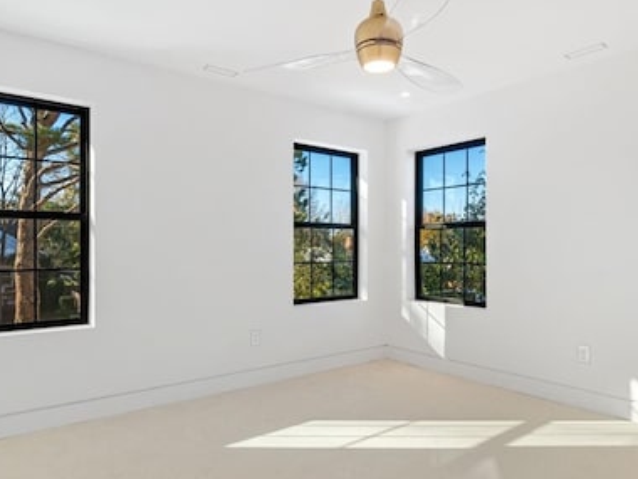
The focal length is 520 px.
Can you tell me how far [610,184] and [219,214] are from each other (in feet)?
9.81

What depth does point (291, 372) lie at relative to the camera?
15.6 feet

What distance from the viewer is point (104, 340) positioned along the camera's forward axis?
373 centimetres

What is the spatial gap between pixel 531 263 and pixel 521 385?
3.31 ft

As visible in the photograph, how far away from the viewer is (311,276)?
507 cm

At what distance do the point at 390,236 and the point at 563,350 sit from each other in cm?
208

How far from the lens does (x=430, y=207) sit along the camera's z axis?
206 inches

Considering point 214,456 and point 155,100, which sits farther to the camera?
point 155,100

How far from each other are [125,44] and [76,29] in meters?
0.32

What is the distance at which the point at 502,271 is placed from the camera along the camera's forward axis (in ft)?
14.5

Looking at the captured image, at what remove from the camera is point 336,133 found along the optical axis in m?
5.17

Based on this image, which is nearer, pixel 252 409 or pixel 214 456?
pixel 214 456

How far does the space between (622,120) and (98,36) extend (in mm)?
3594

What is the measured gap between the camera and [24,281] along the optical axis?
139 inches

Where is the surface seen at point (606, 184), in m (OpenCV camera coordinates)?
(2.08, -0.40, 3.73)

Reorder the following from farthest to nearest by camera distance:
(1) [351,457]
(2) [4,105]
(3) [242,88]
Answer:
(3) [242,88] > (2) [4,105] > (1) [351,457]

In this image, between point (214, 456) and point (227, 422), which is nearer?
point (214, 456)

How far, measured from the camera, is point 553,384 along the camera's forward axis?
4011mm

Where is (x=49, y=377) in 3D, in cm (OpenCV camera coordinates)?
(-179, 92, 349)

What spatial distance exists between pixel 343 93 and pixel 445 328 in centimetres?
235

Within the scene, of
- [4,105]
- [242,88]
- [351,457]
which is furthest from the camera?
[242,88]

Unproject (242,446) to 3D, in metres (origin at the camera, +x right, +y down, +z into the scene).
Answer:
(-0.46, 1.25, 3.14)

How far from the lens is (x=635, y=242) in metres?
3.56
